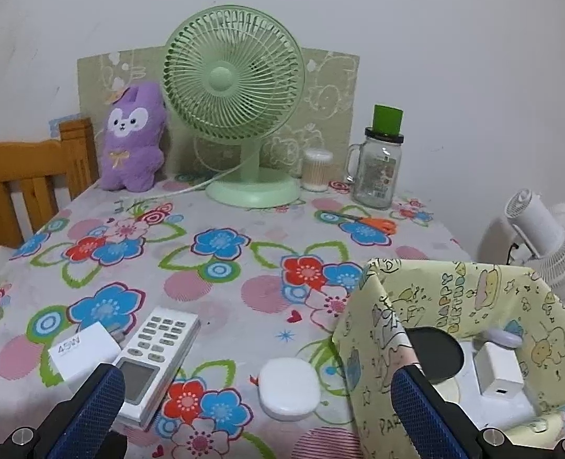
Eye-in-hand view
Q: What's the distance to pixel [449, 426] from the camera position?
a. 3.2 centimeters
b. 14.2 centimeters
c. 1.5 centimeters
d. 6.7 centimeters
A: d
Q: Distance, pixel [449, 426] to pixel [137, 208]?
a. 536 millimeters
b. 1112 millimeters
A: a
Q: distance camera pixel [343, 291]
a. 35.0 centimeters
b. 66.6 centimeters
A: a
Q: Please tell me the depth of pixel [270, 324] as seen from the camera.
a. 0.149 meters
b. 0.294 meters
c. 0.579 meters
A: b
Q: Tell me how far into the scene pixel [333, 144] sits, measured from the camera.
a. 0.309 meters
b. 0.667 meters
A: b
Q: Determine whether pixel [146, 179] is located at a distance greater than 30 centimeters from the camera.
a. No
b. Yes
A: b
